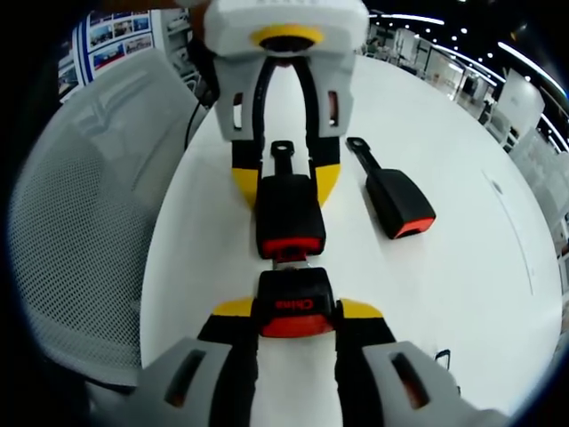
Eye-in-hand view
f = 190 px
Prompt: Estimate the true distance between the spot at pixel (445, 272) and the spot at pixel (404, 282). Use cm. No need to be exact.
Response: About 6 centimetres

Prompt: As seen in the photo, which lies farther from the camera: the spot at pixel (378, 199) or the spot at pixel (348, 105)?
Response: The spot at pixel (378, 199)

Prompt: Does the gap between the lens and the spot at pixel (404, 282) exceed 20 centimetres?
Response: No

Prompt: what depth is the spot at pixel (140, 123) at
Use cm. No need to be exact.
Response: About 17 centimetres

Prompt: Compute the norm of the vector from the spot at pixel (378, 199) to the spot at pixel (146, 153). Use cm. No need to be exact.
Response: About 29 centimetres

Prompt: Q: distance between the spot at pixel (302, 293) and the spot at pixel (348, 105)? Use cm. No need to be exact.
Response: About 13 centimetres

